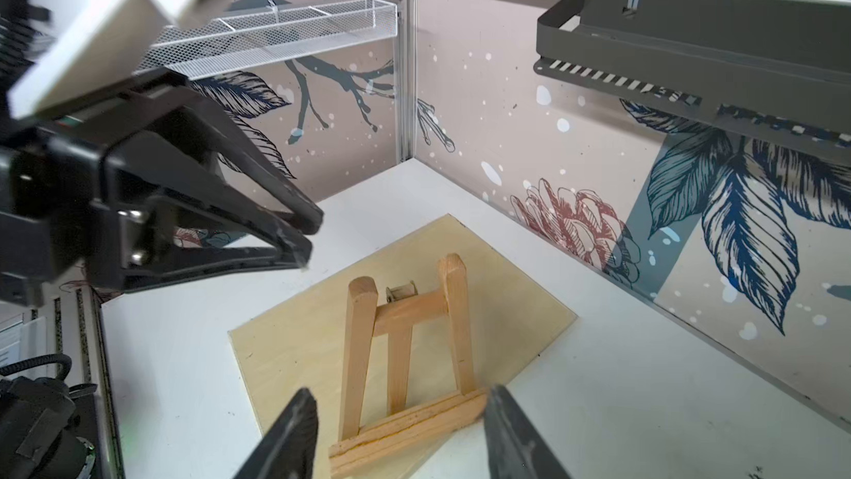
Q1. Is the easel inside 740 mm of the manipulator's finger tips?
A1. Yes.

